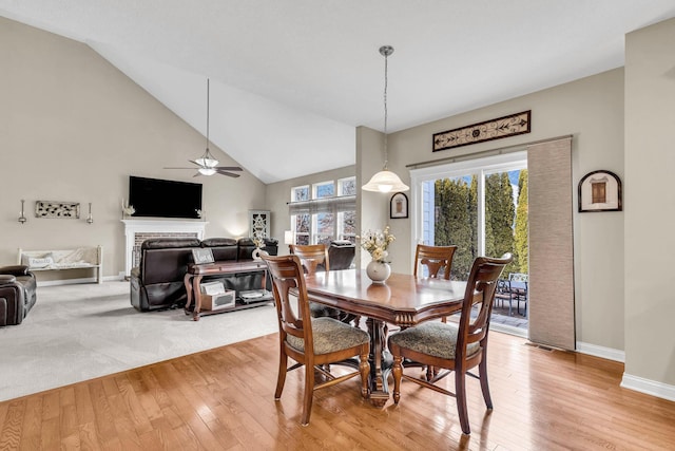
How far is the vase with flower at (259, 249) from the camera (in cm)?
491.4
